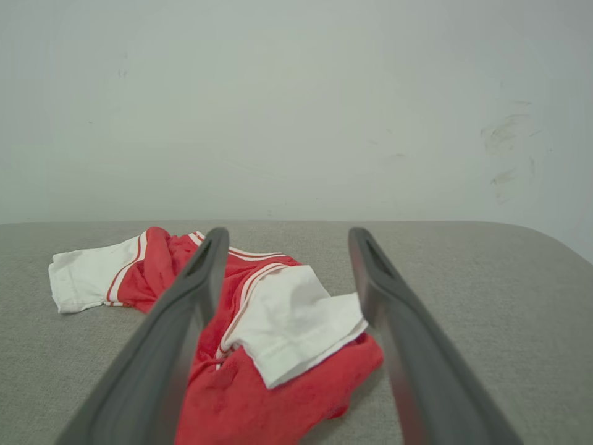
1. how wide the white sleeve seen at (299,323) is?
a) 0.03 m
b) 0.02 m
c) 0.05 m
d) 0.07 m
d)
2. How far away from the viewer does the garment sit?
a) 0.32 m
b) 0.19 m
b)
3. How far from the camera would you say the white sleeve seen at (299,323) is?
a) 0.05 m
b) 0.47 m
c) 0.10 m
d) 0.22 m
d)
